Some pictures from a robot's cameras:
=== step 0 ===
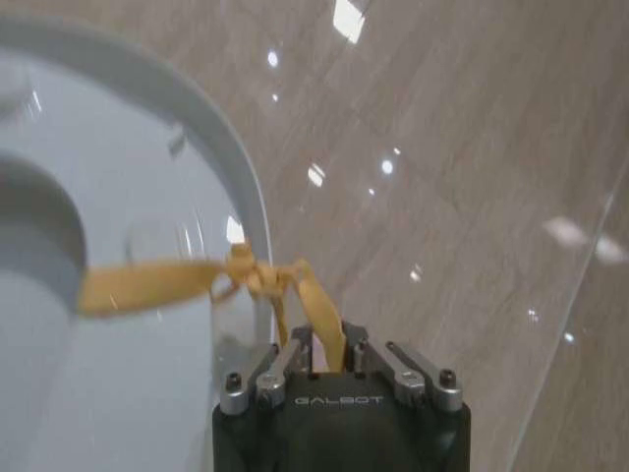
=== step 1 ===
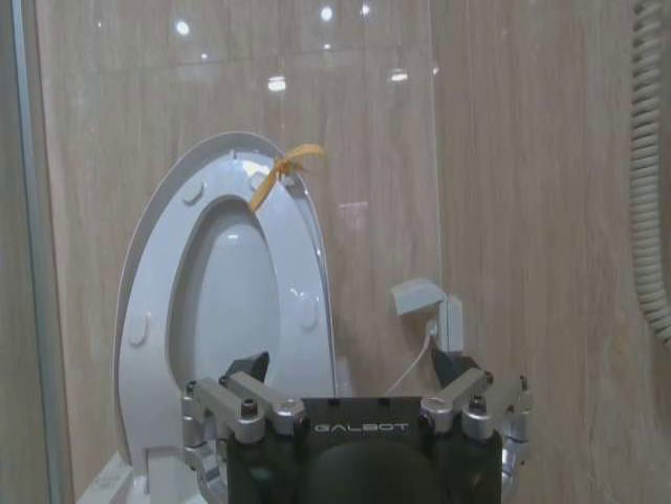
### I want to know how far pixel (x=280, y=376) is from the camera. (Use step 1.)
That's 22.9in.

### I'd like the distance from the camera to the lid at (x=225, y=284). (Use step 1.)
The depth is 26.4in.

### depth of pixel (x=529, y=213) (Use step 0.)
Maybe 31.2in.

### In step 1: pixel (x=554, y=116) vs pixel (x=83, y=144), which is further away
Farther: pixel (x=83, y=144)

